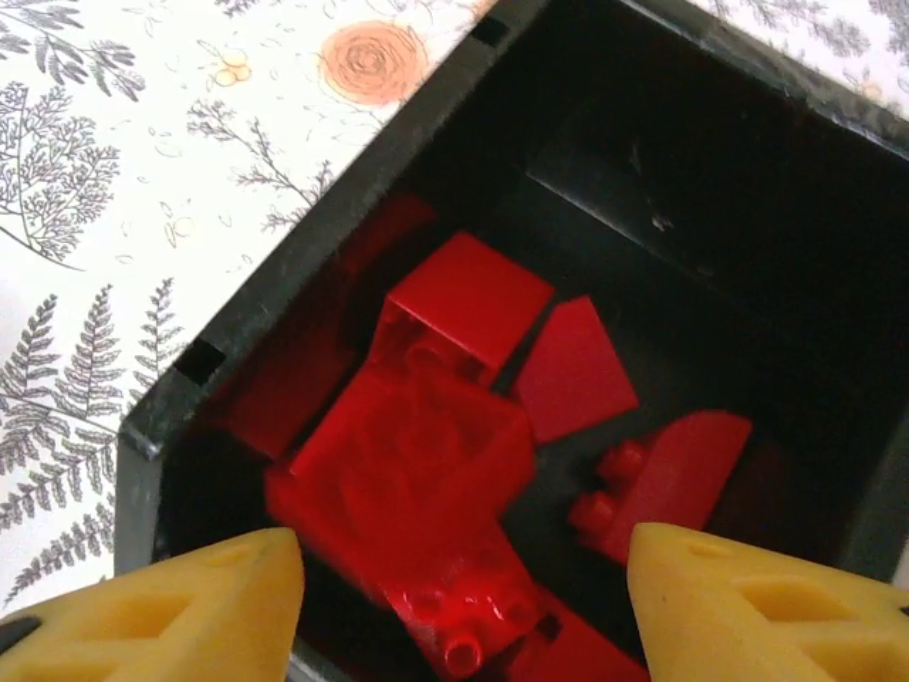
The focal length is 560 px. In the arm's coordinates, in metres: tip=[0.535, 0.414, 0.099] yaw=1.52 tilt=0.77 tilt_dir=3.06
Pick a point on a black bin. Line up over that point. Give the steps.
Black bin: at (284, 270)
Going straight down, the gripper lands at: (460, 547)
Error right in the image ≈ -0.033 m
Error up in the image ≈ 0.051 m
Image right, in the arm's axes = (cos(yaw), sin(yaw)) = (cos(1.52), sin(1.52)) = (0.051, 0.999)
Image up, in the arm's axes = (-sin(yaw), cos(yaw)) = (-0.999, 0.051)
Move = error right × image right + error up × image up = -0.033 × (0.051, 0.999) + 0.051 × (-0.999, 0.051) = (-0.053, -0.030) m
Goal = tip + move = (0.535, 0.414) + (-0.053, -0.030) = (0.482, 0.384) m
Length of the move = √((-0.053)² + (-0.030)²) = 0.061 m
Lined up before the move (within 0.02 m)? 0.061 ≥ 0.02, so no
